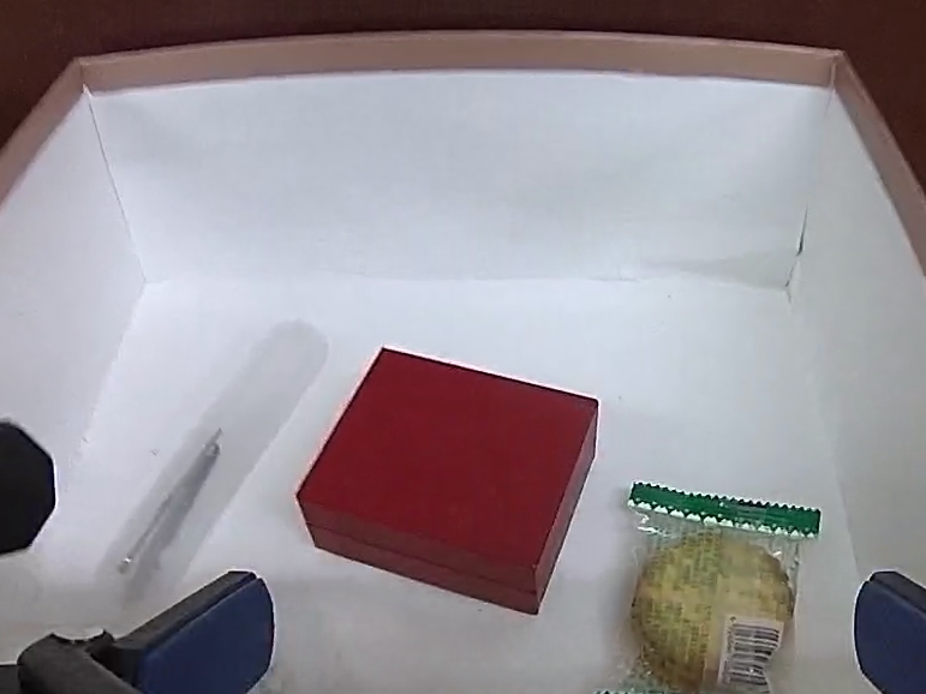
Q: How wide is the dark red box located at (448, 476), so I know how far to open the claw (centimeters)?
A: 8.5 cm
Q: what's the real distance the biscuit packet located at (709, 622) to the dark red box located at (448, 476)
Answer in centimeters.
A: Just about 9.3 cm.
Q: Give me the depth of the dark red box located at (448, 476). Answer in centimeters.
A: 28.2 cm, roughly.
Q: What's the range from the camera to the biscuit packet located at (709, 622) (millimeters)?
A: I'd say 262 mm.
